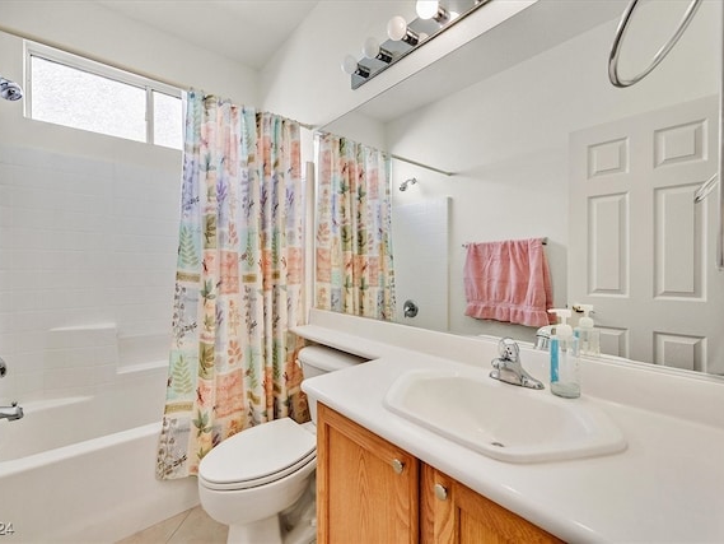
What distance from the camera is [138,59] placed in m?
1.96

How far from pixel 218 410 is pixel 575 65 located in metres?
1.93

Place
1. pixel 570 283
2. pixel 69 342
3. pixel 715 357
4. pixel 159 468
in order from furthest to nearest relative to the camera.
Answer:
pixel 69 342
pixel 159 468
pixel 570 283
pixel 715 357

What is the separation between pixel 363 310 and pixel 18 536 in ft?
5.12

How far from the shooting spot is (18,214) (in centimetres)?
170

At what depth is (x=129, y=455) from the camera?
131 cm

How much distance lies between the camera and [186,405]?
145 cm

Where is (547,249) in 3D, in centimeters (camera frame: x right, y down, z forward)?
(57, -7, 101)

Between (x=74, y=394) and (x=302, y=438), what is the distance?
150 centimetres

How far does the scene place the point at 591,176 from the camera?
922 millimetres

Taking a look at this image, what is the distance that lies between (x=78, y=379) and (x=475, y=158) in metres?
2.43

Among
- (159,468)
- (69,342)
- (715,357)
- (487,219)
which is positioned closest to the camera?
(715,357)

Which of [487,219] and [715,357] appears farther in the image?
[487,219]

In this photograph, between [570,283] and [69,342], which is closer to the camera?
[570,283]

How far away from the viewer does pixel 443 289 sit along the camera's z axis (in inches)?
52.2

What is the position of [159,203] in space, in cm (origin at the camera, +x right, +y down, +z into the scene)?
(-142, -48, 215)

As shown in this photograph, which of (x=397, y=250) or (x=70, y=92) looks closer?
(x=397, y=250)

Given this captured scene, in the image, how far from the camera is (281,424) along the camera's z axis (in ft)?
4.78

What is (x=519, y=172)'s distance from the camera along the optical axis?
3.56ft

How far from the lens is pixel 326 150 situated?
183cm

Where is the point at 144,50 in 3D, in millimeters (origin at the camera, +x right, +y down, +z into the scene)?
(-1405, -1425, 1983)

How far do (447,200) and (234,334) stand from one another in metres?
1.18

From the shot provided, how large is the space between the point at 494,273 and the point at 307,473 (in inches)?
40.8
